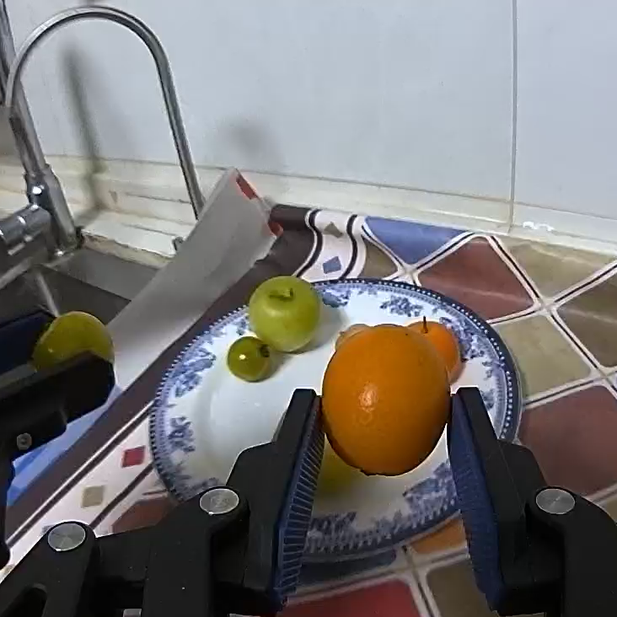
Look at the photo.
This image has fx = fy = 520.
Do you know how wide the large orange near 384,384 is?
2.9cm
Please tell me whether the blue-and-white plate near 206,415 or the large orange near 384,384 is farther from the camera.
the blue-and-white plate
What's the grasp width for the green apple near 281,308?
4.6cm
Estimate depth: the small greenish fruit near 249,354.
31.1cm
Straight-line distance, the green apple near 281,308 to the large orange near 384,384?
22.1cm
